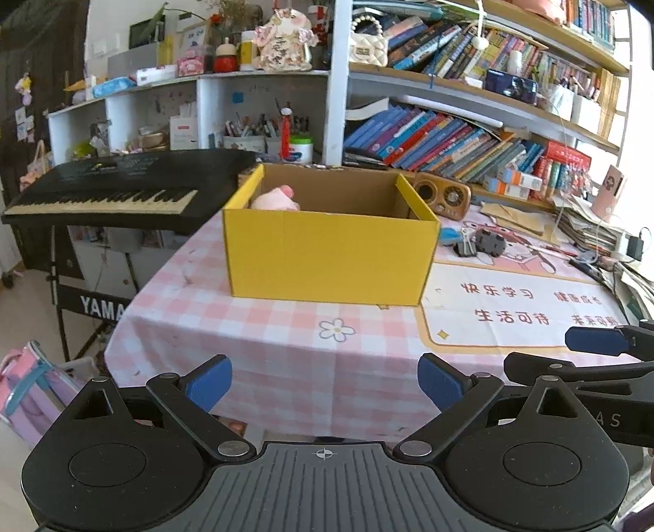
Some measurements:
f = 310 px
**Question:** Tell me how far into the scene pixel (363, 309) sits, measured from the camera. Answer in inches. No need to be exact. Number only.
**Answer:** 15

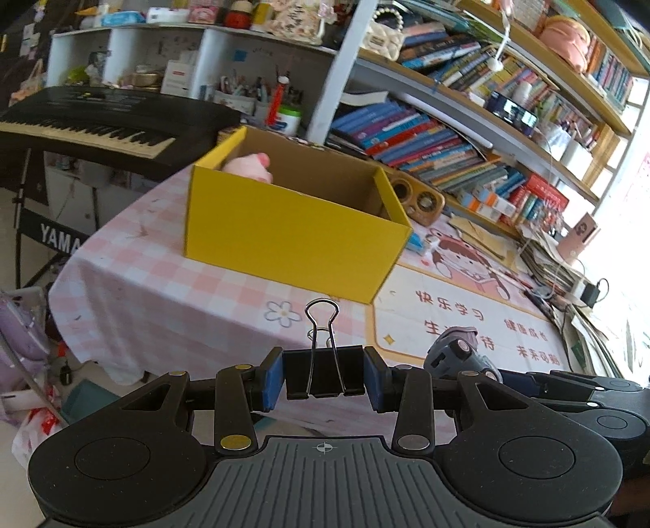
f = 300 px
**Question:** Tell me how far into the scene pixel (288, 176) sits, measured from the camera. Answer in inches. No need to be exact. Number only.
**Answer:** 19

